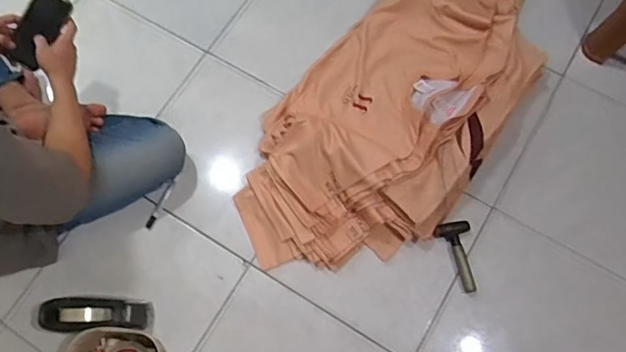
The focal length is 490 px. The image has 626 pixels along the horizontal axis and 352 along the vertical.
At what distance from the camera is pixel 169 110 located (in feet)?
3.856

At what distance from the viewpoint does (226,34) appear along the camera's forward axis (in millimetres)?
1308

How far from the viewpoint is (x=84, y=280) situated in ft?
3.385

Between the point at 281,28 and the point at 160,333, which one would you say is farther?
the point at 281,28

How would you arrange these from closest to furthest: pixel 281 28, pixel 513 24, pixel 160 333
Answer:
1. pixel 160 333
2. pixel 513 24
3. pixel 281 28

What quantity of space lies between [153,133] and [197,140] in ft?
0.539

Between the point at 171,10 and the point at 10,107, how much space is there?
47.8 centimetres

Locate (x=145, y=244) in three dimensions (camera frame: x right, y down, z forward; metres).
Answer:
(-0.375, 0.152, 1.058)

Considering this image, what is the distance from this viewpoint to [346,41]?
1.148 meters

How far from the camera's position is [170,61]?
47.77 inches

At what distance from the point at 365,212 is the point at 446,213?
180 mm

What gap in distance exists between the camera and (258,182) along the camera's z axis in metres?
1.066

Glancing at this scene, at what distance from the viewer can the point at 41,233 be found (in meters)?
0.960

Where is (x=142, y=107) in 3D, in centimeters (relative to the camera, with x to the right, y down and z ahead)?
(-41.8, -16.7, 117.0)

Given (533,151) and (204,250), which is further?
(533,151)

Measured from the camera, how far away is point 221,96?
3.880 feet

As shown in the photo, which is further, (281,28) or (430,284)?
(281,28)

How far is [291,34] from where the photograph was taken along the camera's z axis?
1.328 metres

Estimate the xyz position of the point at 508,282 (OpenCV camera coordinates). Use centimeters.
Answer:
(44.5, 24.5, 114.4)

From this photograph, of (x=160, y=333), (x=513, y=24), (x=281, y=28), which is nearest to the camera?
(x=160, y=333)

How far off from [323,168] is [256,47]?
1.574ft

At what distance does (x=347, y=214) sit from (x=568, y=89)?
0.595 meters

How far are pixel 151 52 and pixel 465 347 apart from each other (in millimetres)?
998
